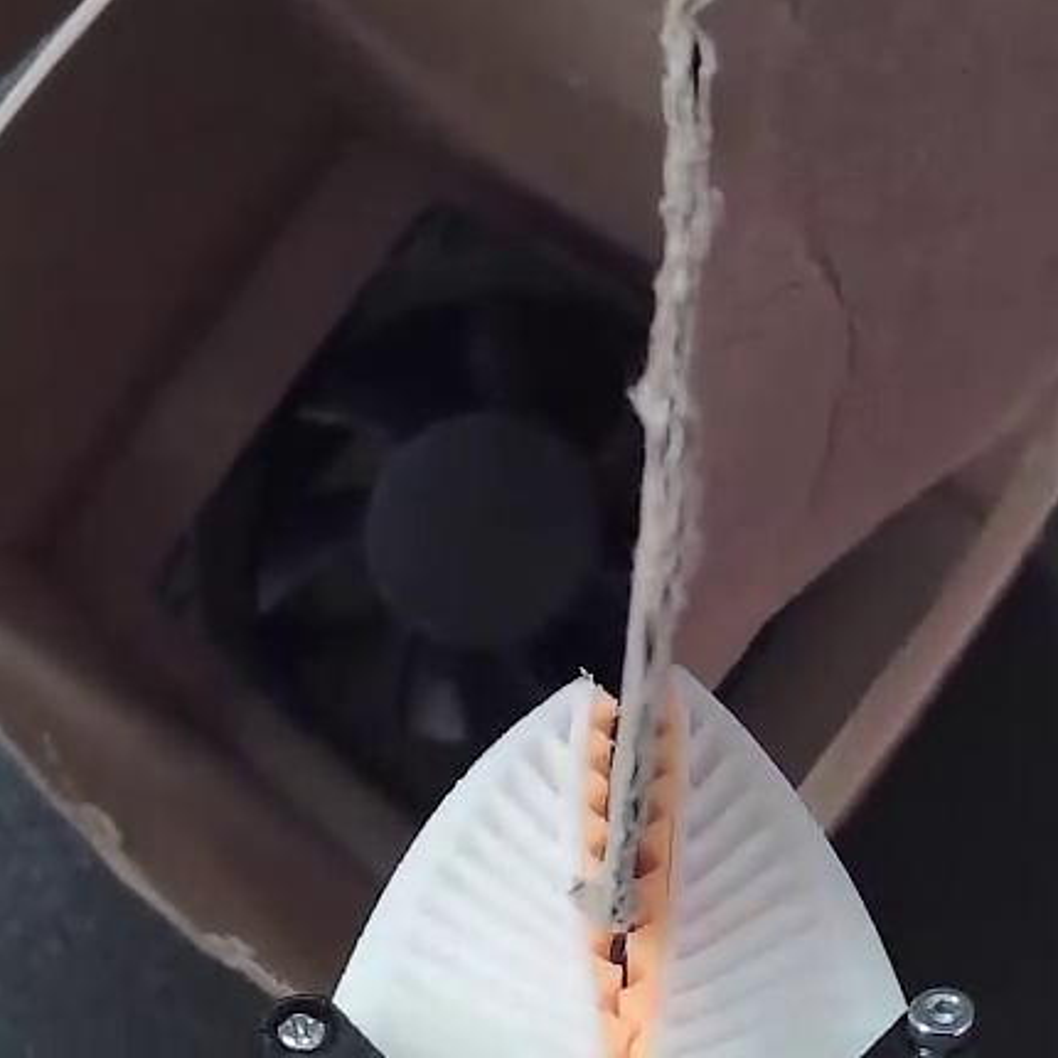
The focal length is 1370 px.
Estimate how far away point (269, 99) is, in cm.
25.6
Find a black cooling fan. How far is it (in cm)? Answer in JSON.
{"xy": [463, 530], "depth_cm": 24.3}
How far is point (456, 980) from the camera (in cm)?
11.1
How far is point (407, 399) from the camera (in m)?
0.256
